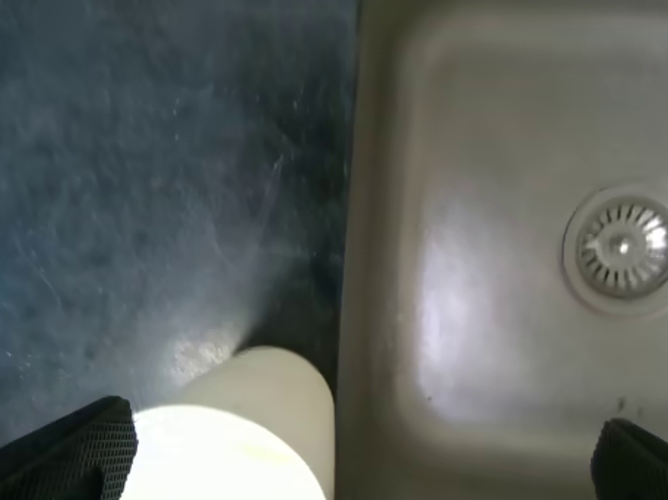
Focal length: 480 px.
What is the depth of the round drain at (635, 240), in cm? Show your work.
True span: about 11.2 cm
Endpoints: (635, 184), (635, 315)
Apparent span = 315 - 184 = 131 px
Depth = focal length * true span / apparent span = 480 * 11.2 / 131 = 41.0 cm
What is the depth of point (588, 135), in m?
0.39
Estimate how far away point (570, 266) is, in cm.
40.7
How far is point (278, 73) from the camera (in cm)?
20.2
